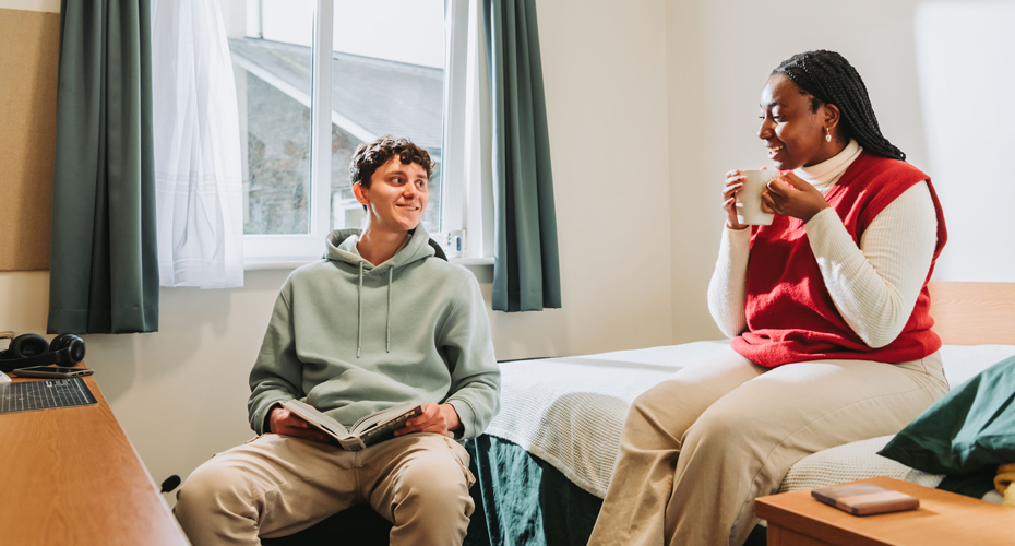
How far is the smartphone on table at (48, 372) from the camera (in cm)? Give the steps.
Edges: (12, 372), (94, 372)
True span ≈ 18.1 cm
Apparent span = 94 − 12 = 82 px
Focal length ≈ 680 px
Depth = focal length × true span / apparent span = 680 × 18.1 / 82 = 150.1 cm
